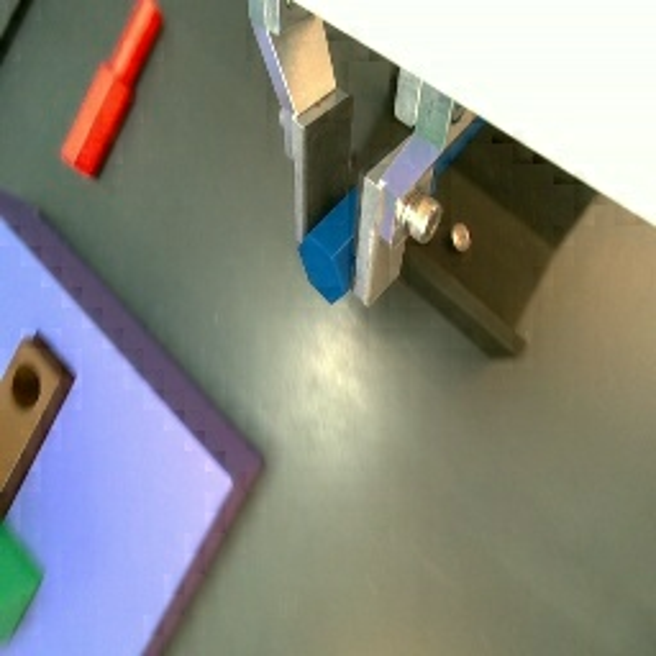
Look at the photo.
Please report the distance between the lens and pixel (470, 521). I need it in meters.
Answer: 0.230m
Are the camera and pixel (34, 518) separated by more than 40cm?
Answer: no
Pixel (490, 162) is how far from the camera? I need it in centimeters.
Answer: 22.3cm
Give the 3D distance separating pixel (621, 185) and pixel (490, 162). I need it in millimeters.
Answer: 178mm
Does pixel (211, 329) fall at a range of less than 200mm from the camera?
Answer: no
